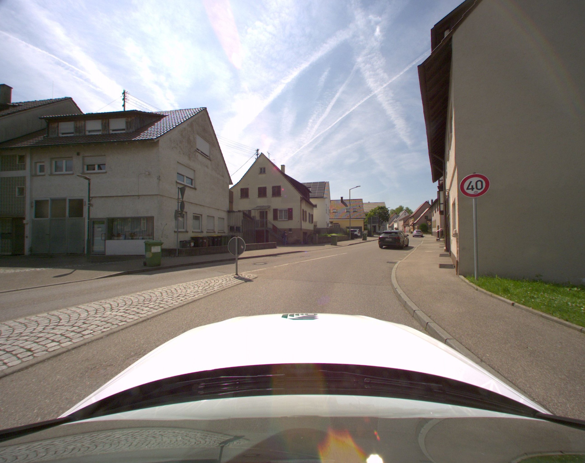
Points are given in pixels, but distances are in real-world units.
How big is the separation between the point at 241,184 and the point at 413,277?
2324 centimetres

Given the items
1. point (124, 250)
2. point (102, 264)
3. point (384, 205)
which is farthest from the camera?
point (384, 205)

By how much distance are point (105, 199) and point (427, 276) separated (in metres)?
16.3

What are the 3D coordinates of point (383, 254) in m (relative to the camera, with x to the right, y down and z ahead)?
(5.23, 1.45, 13.15)

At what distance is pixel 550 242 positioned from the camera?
17.5 ft

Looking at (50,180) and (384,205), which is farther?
(384,205)

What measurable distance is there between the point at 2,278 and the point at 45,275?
88 centimetres

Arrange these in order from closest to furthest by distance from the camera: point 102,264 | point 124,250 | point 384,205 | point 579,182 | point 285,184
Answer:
point 579,182
point 102,264
point 124,250
point 285,184
point 384,205

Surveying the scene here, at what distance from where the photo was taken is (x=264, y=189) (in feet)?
84.0

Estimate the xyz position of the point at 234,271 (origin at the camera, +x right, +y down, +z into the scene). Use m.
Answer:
(-2.33, 1.52, 8.21)

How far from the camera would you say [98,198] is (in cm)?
1259

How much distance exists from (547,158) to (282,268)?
321 inches

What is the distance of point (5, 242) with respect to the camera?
13.4 metres

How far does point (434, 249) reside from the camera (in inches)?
612

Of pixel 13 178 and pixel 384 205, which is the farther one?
pixel 384 205

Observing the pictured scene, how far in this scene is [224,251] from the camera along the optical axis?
45.9 ft

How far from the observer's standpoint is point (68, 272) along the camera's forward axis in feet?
25.8

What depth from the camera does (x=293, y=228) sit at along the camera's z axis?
971 inches

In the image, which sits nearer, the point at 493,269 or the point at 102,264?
the point at 493,269

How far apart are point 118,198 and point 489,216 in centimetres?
1672

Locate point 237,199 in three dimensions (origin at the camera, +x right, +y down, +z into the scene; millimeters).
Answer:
(-7142, -3622, 26407)

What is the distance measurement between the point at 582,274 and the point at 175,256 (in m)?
14.8

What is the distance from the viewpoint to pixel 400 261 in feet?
31.9
